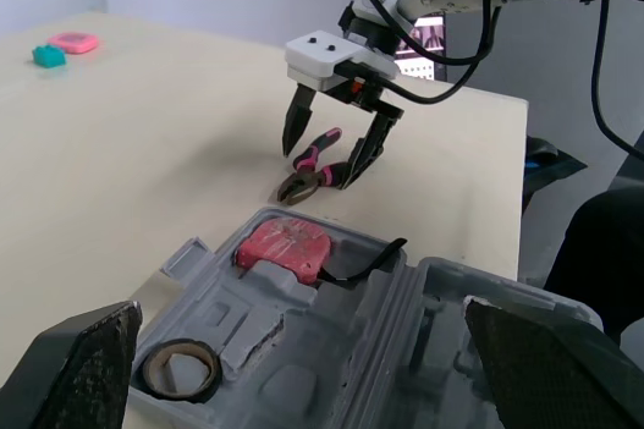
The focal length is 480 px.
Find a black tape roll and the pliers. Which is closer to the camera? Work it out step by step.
Black tape roll: at (191, 347), depth ≈ 28.0 cm
Pliers: at (308, 179), depth ≈ 43.5 cm
Compare the depths: 28.0 < 43.5
Closer: black tape roll
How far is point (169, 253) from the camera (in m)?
0.357
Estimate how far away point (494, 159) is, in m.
0.505
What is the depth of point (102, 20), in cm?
83.3
